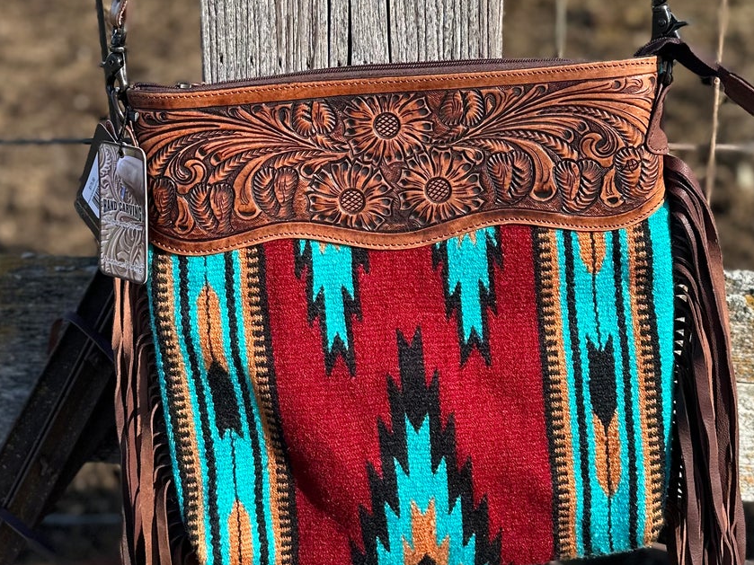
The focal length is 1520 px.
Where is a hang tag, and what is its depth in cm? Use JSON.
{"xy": [121, 211], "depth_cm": 74.4}
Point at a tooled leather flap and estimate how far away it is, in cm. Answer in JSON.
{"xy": [398, 156], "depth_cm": 73.1}
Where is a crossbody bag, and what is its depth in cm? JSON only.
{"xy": [416, 334], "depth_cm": 74.3}
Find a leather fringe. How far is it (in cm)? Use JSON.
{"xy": [701, 540], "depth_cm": 77.2}
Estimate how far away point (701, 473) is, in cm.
77.2
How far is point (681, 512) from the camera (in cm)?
77.9
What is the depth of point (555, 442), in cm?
75.4
